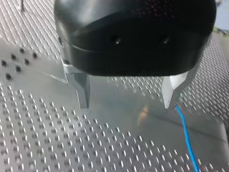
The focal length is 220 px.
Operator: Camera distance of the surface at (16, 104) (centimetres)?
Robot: 35.2cm
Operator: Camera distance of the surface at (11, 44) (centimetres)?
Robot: 48.5cm
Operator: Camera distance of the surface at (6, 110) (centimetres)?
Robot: 33.6cm
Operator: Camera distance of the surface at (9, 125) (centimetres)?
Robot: 31.8cm
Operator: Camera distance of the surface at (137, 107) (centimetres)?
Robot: 42.2cm
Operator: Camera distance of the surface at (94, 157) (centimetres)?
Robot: 31.0cm
